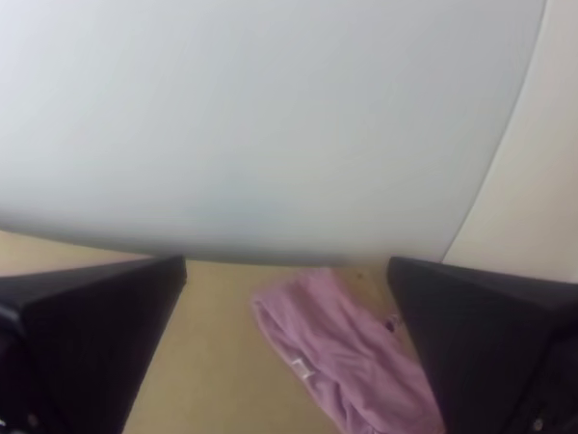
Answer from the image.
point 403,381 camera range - 35.4 cm
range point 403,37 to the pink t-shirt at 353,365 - 47.4 cm
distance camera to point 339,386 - 34.8 cm
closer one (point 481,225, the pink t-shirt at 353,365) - the pink t-shirt at 353,365
